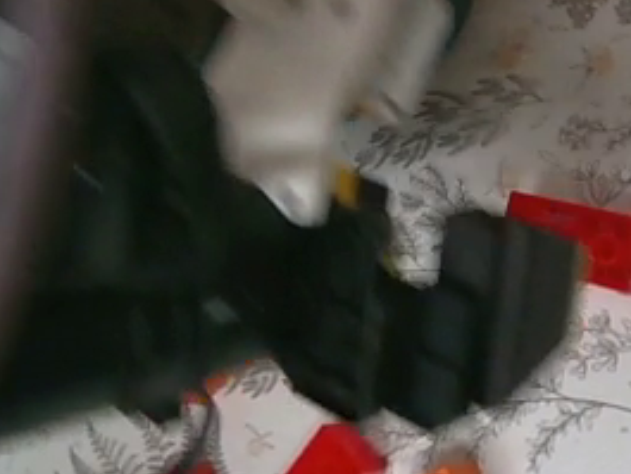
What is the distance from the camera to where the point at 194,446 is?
51.3cm

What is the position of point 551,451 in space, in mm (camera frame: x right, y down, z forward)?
(102, 93, 395)

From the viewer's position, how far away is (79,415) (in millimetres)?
232

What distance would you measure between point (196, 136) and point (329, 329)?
95 millimetres

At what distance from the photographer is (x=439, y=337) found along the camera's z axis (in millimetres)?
261

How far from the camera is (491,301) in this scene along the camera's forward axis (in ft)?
0.854

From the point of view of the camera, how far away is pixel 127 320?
0.229m

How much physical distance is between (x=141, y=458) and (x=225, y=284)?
12.61 inches

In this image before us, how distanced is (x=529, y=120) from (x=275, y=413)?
0.645ft

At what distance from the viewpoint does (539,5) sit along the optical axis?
43.2 centimetres

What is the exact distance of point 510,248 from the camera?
257 millimetres

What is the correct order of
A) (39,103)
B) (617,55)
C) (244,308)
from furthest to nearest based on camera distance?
1. (617,55)
2. (244,308)
3. (39,103)

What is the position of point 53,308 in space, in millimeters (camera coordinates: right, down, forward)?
(-56, 15, 216)

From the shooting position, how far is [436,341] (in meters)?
0.262

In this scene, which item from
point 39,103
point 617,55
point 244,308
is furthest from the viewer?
point 617,55

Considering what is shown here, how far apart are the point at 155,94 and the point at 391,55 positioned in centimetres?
10.8

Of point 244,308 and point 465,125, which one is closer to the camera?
point 244,308

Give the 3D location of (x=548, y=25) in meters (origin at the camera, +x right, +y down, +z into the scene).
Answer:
(0.110, -0.101, 0.428)

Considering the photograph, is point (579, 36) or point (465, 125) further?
point (465, 125)

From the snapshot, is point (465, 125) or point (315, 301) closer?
point (315, 301)

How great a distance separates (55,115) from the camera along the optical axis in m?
0.170

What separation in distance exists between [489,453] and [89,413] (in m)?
0.227
